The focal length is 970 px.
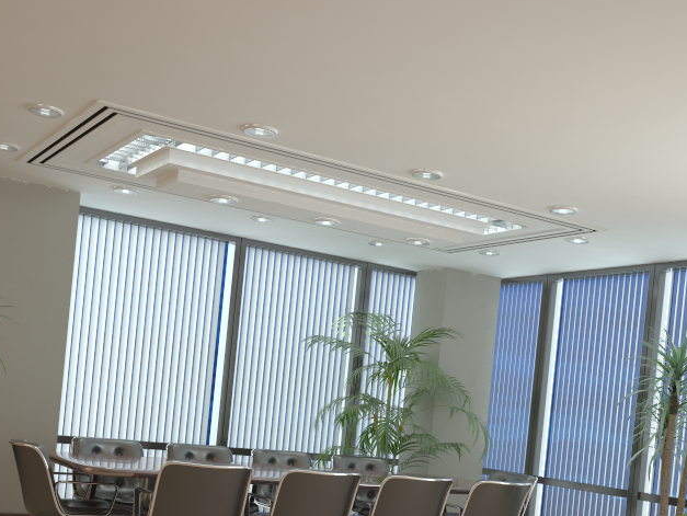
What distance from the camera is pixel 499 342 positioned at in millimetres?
11604

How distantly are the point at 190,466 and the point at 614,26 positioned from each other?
12.0ft

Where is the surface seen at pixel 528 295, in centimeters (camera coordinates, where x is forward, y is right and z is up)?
(1139, 217, -44)

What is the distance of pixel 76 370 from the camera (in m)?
9.61

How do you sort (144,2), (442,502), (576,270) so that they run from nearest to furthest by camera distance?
(144,2), (442,502), (576,270)

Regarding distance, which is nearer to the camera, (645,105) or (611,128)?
(645,105)

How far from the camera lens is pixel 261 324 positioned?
10.8 metres

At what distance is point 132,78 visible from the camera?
18.7ft

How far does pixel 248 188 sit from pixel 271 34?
2824 mm

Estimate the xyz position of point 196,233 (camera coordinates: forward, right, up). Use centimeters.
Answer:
(1029, -154, 24)

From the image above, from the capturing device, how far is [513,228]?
8712mm

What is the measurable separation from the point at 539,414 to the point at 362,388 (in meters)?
2.08

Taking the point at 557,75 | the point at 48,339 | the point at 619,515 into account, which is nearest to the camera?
the point at 557,75

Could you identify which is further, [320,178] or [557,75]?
[320,178]

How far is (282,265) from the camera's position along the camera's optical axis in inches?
429

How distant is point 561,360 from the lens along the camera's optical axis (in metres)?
10.7

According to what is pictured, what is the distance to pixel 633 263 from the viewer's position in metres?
9.79

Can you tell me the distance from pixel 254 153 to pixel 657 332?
4698 mm

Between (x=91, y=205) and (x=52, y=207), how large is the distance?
2.41 feet

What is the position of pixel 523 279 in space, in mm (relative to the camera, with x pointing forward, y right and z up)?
(11292, 2078, -259)

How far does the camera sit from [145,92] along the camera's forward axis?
593cm

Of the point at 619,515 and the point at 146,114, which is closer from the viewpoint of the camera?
the point at 146,114

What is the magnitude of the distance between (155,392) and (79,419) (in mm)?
827
